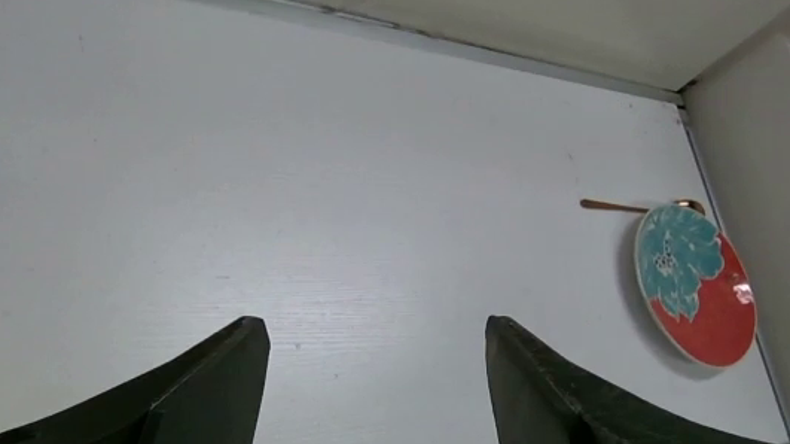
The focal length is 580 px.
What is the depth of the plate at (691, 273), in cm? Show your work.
True size ≈ 21.0 cm
Opposite edges: (656, 208), (733, 362)
Apparent size = sqrt((733 - 656)^2 + (362 - 208)^2) = 172 px
Depth = focal length * true size / apparent size = 580 * 21.0 / 172 = 70.8 cm
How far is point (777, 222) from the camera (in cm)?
81.5
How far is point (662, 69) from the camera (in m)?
0.864
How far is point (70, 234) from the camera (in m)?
0.425
